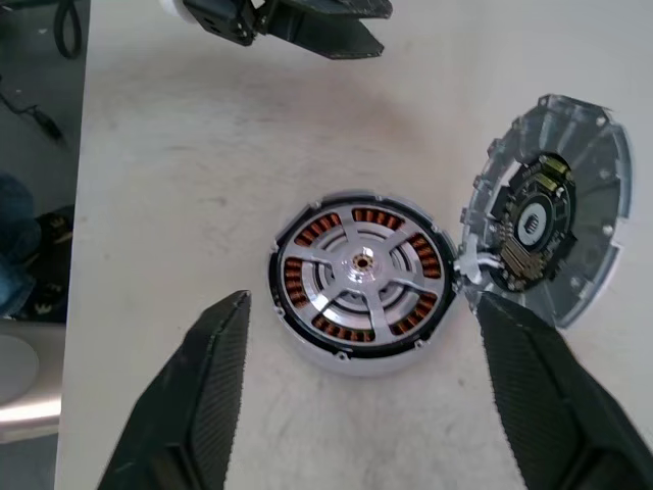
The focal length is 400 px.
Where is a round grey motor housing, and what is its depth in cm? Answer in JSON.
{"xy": [347, 361], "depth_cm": 17.1}
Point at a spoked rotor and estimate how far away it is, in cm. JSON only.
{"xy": [360, 266], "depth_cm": 18.7}
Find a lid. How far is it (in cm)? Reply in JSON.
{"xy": [546, 219], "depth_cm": 13.7}
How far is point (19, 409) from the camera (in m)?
0.31
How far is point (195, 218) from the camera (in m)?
0.24
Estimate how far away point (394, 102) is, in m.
0.30
